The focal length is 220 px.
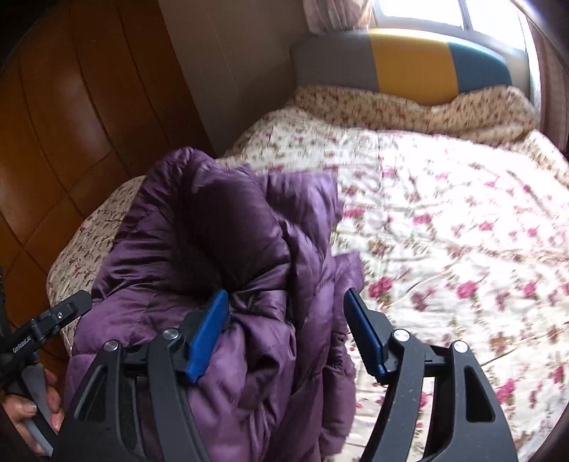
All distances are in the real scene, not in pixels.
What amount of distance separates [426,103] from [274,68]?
0.899 m

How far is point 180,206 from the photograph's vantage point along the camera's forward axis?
16.8cm

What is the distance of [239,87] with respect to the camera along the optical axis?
1.197m

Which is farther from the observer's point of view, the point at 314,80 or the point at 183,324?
the point at 314,80

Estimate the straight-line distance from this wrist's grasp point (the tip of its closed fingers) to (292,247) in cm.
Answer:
3.2

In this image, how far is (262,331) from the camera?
100mm

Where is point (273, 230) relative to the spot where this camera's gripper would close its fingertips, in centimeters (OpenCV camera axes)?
(-0.7, -4.2, 0.8)

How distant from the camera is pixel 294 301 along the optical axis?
0.395ft

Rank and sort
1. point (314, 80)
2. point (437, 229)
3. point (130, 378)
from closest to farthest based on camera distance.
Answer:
point (130, 378)
point (437, 229)
point (314, 80)

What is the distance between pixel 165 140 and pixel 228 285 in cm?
147.9

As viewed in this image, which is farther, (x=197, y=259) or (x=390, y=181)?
(x=390, y=181)

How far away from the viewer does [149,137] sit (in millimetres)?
1085

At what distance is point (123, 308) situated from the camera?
0.124m

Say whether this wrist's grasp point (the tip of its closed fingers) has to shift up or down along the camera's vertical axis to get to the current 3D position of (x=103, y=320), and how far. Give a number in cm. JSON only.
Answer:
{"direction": "down", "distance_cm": 2.2}

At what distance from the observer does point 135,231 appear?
0.166 metres

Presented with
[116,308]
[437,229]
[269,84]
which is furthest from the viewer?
[269,84]

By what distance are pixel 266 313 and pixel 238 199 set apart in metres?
0.075

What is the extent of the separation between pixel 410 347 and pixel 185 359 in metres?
0.078

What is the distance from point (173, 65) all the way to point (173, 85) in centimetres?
17.8

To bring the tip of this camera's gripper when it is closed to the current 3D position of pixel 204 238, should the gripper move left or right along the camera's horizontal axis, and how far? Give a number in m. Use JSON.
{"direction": "left", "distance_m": 0.058}

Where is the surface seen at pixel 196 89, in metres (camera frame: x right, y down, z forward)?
(-0.655, -1.125, 1.268)

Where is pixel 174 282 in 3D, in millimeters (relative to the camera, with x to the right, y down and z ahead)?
(-84, 33, 151)

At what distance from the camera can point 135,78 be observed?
847mm

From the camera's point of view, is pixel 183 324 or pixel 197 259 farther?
pixel 197 259

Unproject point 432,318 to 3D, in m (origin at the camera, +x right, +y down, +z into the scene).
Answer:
(0.123, 0.066, 0.143)

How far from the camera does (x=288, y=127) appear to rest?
657 millimetres
